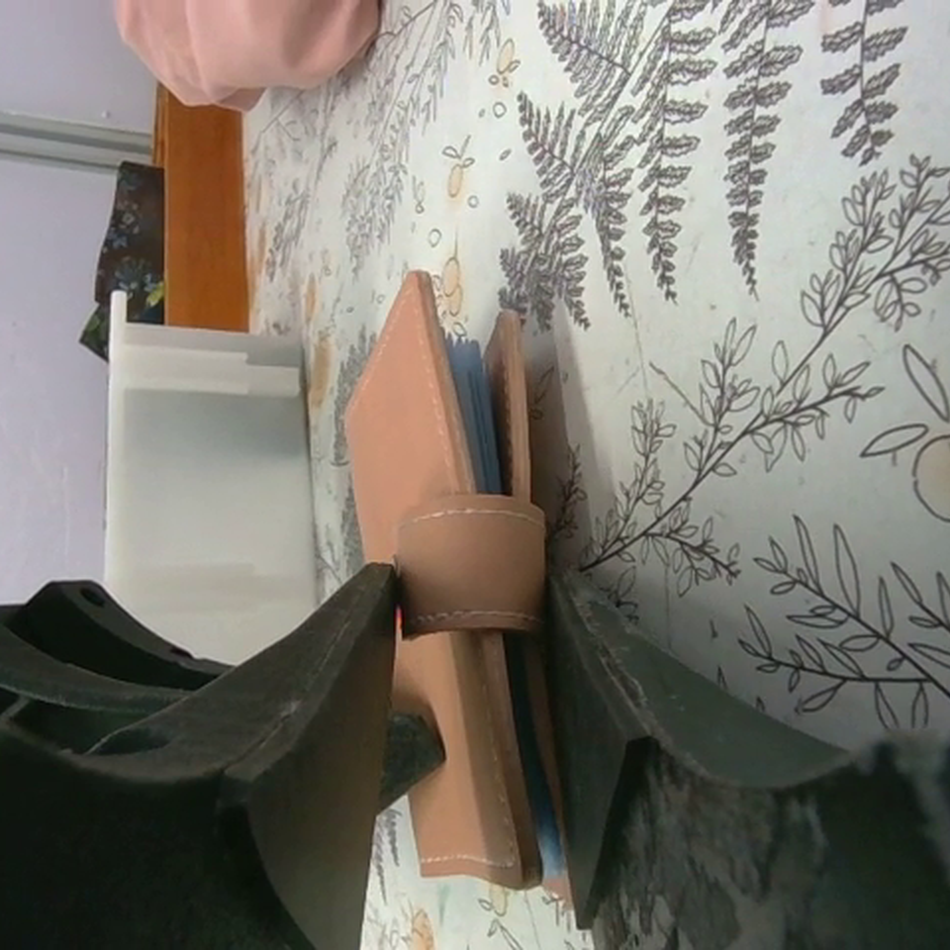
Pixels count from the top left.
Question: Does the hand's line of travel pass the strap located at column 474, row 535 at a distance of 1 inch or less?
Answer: Yes

